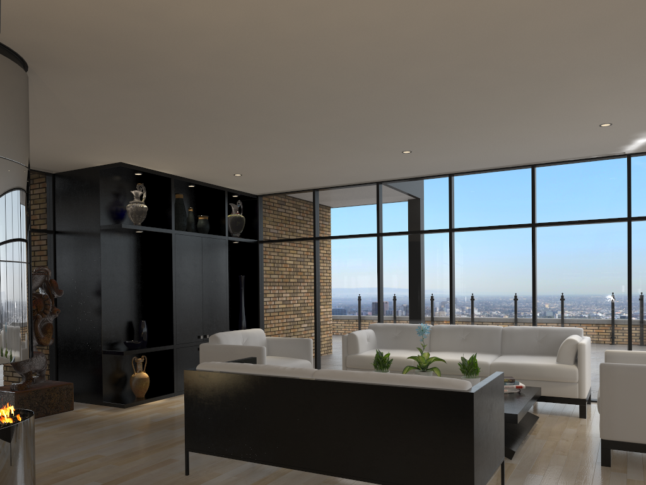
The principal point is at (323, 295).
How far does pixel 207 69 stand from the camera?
362cm

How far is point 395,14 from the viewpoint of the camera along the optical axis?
292cm

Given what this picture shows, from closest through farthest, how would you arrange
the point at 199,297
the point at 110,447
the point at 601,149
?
the point at 110,447, the point at 601,149, the point at 199,297

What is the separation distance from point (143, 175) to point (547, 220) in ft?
15.8

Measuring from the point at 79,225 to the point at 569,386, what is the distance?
18.6 ft

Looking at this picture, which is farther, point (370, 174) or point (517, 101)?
point (370, 174)

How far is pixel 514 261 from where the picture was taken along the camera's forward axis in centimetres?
669

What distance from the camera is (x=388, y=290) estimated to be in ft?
24.6

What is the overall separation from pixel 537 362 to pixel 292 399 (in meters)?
3.28

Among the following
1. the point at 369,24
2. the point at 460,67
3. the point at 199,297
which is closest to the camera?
the point at 369,24

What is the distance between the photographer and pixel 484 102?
4.32 metres

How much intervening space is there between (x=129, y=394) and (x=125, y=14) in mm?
4825

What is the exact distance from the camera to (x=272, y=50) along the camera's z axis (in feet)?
11.0

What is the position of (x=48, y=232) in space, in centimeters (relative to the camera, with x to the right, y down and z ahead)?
(-328, -76, 667)

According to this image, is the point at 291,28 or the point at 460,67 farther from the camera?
the point at 460,67

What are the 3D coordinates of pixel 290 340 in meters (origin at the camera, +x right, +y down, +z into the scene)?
(-0.37, 0.51, 6.40)

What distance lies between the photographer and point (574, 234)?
20.9 feet

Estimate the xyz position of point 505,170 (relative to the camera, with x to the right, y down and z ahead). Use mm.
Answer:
(2199, -1510, 6729)

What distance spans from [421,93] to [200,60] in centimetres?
163

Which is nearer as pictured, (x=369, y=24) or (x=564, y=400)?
(x=369, y=24)

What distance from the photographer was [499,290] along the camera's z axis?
6.78m

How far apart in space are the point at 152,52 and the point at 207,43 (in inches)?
14.4

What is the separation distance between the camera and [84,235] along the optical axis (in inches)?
255
